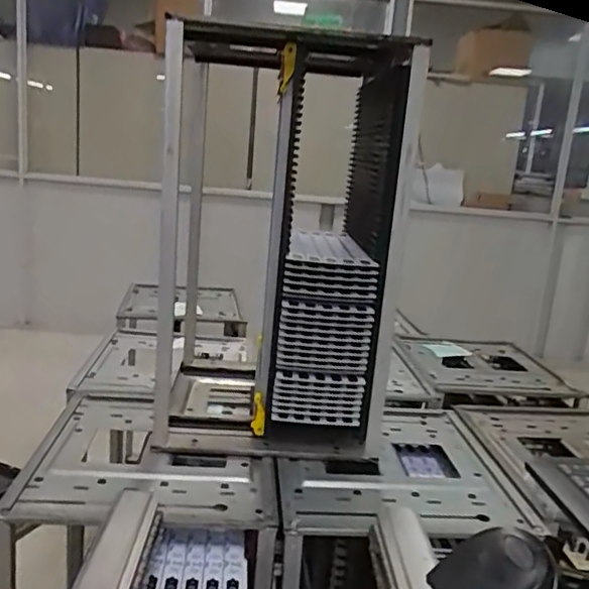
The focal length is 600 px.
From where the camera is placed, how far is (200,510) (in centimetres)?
72.6

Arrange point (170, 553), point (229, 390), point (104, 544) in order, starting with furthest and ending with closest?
1. point (229, 390)
2. point (170, 553)
3. point (104, 544)

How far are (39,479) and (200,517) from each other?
21.2 cm

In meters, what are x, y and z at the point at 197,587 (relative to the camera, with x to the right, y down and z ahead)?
(-0.107, 0.322, 0.664)

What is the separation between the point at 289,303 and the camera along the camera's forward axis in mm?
778

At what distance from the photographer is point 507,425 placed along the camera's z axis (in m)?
1.042

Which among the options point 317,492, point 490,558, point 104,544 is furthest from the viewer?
point 317,492

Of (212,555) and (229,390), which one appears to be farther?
(229,390)

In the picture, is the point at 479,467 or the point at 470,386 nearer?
the point at 479,467

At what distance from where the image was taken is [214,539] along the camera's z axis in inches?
28.95

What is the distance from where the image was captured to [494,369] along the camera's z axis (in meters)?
1.305

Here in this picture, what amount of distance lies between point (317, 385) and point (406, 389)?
402 millimetres

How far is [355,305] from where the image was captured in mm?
792

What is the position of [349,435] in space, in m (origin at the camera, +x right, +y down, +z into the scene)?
(0.080, 0.204, 0.877)

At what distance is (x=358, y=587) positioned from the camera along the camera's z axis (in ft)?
4.678

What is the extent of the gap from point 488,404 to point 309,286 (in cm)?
54.6

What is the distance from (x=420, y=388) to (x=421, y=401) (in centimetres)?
4.7

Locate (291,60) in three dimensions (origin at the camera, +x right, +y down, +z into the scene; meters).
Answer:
(-0.003, -0.284, 0.732)

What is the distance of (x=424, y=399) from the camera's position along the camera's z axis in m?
1.130

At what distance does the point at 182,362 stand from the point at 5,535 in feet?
1.611

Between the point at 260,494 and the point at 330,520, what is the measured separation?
0.319ft

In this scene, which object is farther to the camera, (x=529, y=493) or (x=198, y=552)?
(x=529, y=493)

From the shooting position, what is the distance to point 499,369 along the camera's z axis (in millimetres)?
1300
